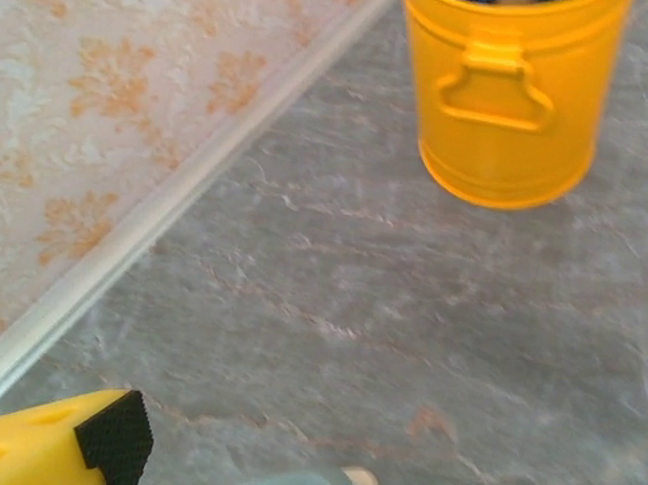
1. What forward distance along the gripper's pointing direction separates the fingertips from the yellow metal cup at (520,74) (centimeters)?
That'd be 12.0 cm.
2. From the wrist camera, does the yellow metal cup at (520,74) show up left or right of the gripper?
Right, as far as I can tell.
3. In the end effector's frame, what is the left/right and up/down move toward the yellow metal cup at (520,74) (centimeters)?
It's 3.9 cm to the right and 3.8 cm up in the gripper's frame.
